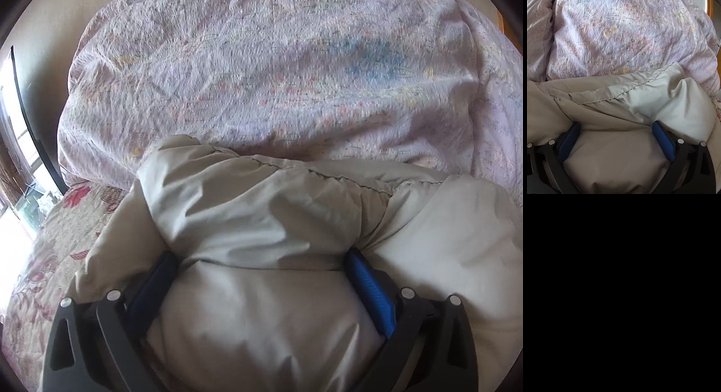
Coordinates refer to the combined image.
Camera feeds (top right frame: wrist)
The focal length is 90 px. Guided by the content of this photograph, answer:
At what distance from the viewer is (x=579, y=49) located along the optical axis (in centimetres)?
11.3

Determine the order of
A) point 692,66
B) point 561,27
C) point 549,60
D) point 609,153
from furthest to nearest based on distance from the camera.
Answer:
point 692,66
point 549,60
point 561,27
point 609,153

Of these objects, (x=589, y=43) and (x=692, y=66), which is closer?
(x=589, y=43)

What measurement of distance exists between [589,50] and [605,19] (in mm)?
53

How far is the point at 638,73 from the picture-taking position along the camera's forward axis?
0.139m

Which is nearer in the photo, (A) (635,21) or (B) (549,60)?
(A) (635,21)

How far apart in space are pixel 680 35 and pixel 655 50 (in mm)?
58

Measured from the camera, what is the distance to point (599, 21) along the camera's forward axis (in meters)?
0.096

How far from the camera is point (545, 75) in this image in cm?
12.8

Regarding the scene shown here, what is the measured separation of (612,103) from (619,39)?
90mm

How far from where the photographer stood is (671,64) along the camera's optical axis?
134 mm

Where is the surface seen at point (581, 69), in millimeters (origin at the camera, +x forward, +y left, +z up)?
(128, 65, 43)

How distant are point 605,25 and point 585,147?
0.156 meters

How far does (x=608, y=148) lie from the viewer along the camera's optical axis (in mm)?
82

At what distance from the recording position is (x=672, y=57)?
5.11 inches

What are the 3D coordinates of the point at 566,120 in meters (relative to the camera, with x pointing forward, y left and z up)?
(0.092, 0.069, -0.028)

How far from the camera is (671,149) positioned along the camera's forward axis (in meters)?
0.064
